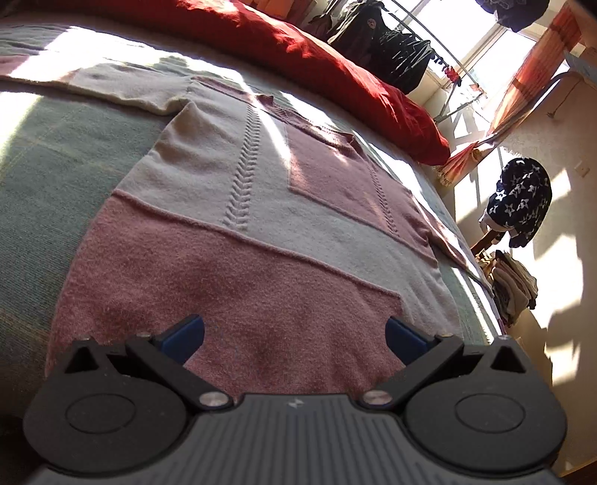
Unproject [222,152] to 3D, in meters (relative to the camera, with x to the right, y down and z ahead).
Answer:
(-0.080, -0.110, 0.284)

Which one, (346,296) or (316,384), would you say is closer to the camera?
(316,384)

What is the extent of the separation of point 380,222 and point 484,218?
39.32 inches

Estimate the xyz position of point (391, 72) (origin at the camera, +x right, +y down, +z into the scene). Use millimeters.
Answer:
(710, -1337, 1666)

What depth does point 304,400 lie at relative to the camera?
0.060 m

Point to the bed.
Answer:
(44,178)

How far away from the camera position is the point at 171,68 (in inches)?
15.16

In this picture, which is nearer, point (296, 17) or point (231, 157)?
point (231, 157)

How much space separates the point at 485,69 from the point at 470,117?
0.719 meters

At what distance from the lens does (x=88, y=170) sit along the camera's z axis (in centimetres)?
17.7

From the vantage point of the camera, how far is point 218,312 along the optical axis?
0.179m

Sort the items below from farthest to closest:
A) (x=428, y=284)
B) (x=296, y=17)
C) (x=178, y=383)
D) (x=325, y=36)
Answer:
(x=325, y=36) > (x=296, y=17) > (x=428, y=284) > (x=178, y=383)

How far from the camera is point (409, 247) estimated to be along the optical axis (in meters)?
0.396

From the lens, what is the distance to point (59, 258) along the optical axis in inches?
5.09

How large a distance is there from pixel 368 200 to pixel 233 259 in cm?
26.8

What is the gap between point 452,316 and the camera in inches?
13.92

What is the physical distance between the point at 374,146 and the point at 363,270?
0.550 metres

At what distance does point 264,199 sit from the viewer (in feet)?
0.905
